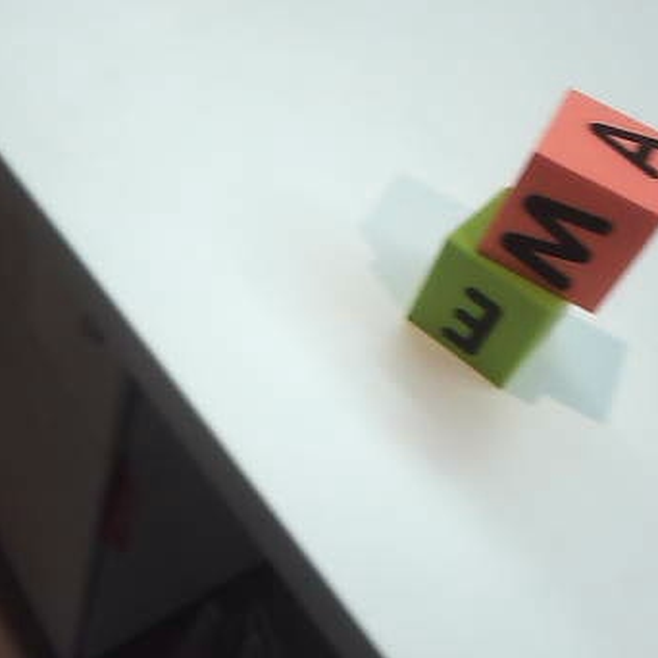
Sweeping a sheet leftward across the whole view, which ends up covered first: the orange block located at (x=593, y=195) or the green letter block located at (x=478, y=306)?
the orange block
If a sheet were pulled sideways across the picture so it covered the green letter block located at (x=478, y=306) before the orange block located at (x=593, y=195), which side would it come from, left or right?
left
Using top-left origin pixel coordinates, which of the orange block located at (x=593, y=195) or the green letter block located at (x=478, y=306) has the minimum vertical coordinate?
the orange block
